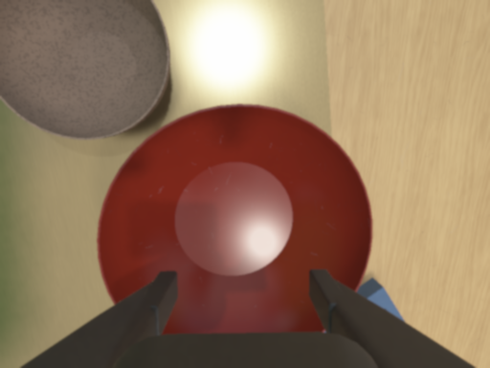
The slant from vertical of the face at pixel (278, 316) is 36°.
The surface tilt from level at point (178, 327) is 59°.
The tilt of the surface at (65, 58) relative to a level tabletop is 31°.
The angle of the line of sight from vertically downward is 13°.
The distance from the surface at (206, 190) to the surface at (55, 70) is 0.16 meters.
